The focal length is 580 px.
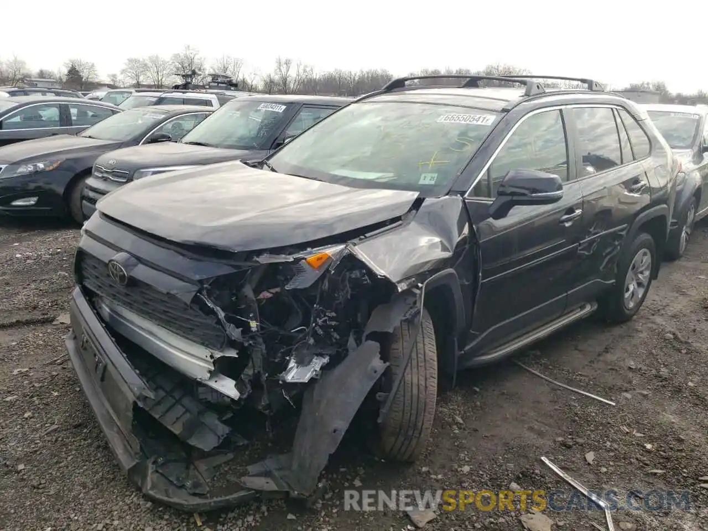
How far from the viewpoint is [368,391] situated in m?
2.60

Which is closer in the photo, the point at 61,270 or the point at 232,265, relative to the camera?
the point at 232,265

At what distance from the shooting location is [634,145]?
15.5ft

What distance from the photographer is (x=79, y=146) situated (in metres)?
7.61

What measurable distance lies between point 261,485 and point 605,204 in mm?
3101

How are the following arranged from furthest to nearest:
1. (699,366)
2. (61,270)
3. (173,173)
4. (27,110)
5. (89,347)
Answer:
1. (27,110)
2. (61,270)
3. (699,366)
4. (173,173)
5. (89,347)

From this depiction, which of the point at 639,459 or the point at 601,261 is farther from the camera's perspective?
the point at 601,261

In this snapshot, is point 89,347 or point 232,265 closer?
point 232,265

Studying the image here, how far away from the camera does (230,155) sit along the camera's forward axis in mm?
6629

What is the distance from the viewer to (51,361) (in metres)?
3.82

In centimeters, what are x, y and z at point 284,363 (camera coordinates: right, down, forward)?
(-31, 43, 254)

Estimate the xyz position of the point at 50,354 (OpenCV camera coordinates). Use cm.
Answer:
(-205, 60, 391)

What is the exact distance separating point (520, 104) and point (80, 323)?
2.91 meters

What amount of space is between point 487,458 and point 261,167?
2427mm

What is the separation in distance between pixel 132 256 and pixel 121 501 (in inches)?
43.5

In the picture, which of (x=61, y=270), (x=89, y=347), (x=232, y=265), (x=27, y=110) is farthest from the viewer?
(x=27, y=110)

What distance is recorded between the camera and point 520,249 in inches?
136

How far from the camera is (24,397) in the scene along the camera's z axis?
3.40m

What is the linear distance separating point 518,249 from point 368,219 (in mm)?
1125

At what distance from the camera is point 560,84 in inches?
212

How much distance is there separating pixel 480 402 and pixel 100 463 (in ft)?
7.22

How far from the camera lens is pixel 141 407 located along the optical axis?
2.53 meters

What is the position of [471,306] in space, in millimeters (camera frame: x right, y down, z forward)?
(661, 232, 3262)
